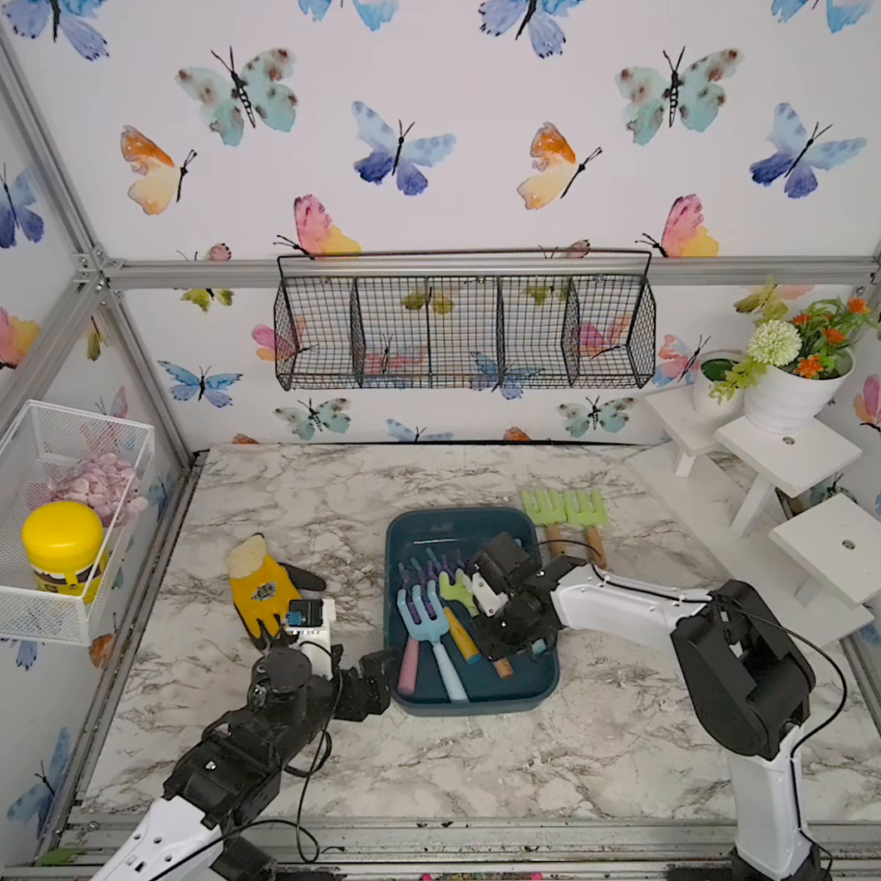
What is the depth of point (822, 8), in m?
0.73
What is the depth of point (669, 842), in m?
0.82
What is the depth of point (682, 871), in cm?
77.1
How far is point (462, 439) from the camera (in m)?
1.28
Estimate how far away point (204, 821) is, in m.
0.54
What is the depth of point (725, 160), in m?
0.86
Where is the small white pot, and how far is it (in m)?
(708, 367), 1.043 m
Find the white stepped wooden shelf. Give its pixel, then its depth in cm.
(811, 565), 88.2 cm
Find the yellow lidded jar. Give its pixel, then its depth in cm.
(63, 538), 64.5 cm
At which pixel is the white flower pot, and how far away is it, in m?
(785, 401), 0.894 m
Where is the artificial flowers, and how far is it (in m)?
(818, 342), 0.843 m
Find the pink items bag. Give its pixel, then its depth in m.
(109, 484), 0.705 m
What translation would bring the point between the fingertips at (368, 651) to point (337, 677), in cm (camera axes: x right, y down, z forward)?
-2.1, 0.7, -10.5
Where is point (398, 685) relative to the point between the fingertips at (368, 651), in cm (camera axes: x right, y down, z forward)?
2.9, 7.3, 11.0
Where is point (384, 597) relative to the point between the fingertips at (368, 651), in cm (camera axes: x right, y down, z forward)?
0.4, -5.0, 15.3
